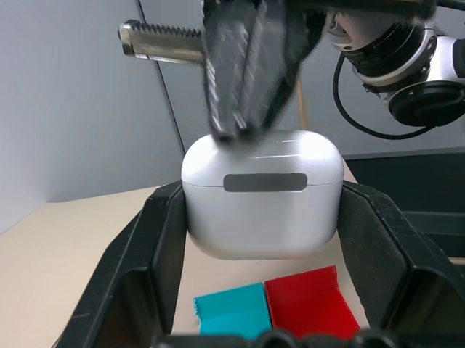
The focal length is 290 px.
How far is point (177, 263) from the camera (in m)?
0.082
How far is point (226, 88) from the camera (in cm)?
6.8
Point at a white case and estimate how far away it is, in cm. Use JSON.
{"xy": [262, 199], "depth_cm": 8.7}
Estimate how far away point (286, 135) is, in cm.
8.5
